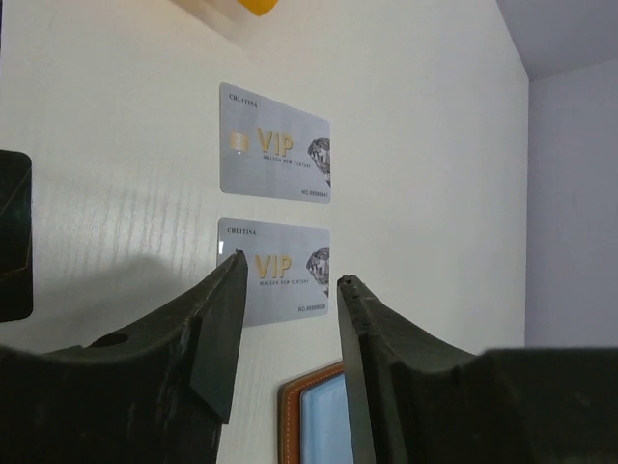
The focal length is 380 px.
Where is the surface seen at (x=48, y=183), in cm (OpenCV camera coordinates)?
(-8.9, -1.8, 12.6)

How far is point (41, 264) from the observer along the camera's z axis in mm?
124

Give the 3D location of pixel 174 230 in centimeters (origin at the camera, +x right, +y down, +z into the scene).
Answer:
(-5.9, -0.3, 16.1)

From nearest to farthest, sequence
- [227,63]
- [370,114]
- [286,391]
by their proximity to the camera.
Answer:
[227,63] < [286,391] < [370,114]

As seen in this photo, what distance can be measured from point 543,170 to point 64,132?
80.5 centimetres

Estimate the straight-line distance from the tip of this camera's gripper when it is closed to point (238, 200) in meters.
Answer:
0.061

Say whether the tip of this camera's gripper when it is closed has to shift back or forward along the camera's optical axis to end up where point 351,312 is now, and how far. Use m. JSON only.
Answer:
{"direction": "back", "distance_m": 0.045}

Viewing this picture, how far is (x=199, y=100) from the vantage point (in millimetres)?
172

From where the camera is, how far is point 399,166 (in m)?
0.318

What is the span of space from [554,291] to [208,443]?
75.5 cm

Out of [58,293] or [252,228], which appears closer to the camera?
[58,293]

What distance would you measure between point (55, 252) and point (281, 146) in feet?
0.404

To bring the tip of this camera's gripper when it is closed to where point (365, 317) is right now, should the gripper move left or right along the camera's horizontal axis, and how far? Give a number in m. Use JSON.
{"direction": "right", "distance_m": 0.020}

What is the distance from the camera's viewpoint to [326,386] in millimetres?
223

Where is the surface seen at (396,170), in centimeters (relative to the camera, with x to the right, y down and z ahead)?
(7.0, -5.5, 31.4)

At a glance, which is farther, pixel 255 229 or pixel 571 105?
pixel 571 105

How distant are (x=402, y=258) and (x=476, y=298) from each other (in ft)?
0.668

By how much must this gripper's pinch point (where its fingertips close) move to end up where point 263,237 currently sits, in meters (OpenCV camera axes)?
(-0.019, -0.018, 0.051)

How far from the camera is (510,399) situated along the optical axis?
0.031 metres

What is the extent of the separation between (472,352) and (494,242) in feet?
0.556

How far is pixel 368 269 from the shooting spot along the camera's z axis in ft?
0.914

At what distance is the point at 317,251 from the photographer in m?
0.234

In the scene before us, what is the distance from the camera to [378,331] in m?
0.088

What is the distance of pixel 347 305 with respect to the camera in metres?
0.110

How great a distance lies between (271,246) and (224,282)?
0.268 feet

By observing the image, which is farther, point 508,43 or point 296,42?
point 508,43

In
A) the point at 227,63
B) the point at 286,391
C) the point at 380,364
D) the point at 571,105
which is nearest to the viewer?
the point at 380,364
